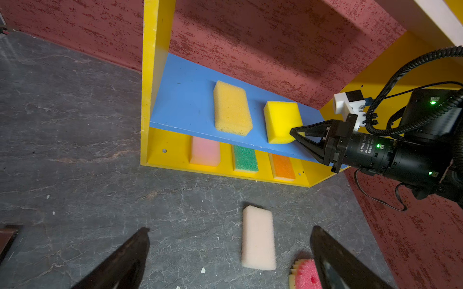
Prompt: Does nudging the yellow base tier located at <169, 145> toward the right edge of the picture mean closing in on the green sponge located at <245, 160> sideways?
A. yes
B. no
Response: A

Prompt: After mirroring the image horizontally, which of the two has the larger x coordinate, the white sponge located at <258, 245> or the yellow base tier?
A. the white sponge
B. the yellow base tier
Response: B

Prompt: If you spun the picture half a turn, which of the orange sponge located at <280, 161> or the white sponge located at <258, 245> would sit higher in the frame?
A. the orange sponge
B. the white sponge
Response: B

